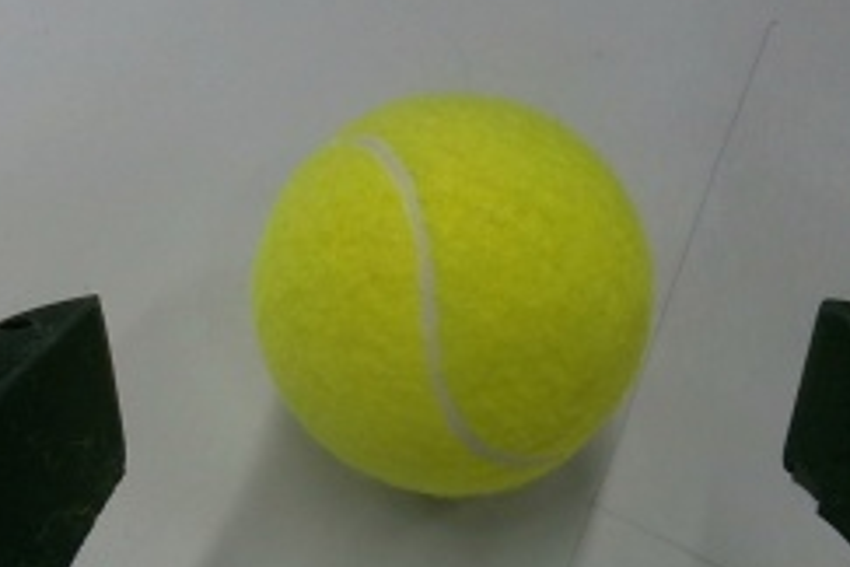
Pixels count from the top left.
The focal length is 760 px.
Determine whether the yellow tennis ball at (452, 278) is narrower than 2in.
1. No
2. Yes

1

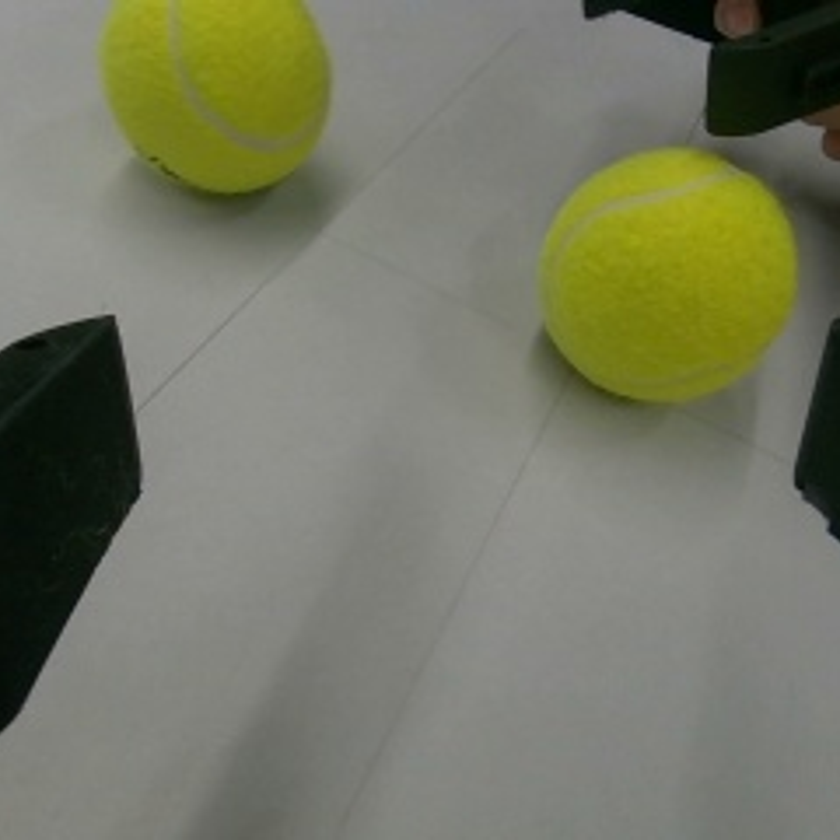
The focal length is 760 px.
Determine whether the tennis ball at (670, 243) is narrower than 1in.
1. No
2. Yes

1

